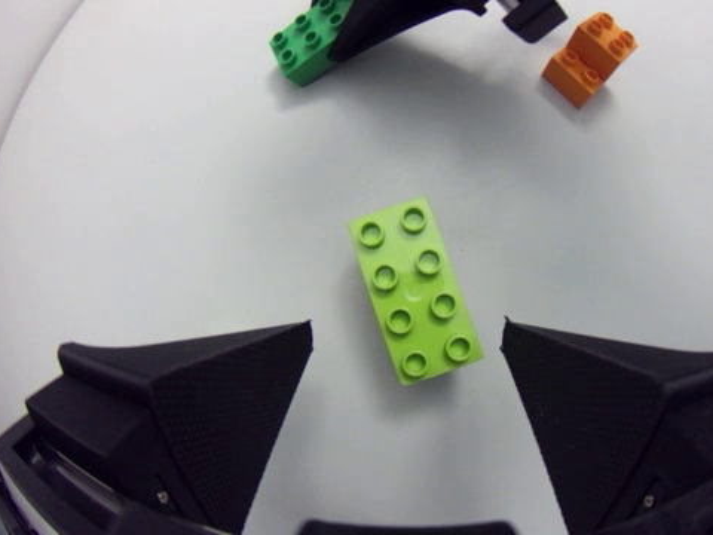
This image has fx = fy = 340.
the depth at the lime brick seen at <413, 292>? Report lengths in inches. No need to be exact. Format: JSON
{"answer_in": 5}
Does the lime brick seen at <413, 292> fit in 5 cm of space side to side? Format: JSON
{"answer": true}
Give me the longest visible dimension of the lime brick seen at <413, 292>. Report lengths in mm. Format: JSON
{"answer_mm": 62}
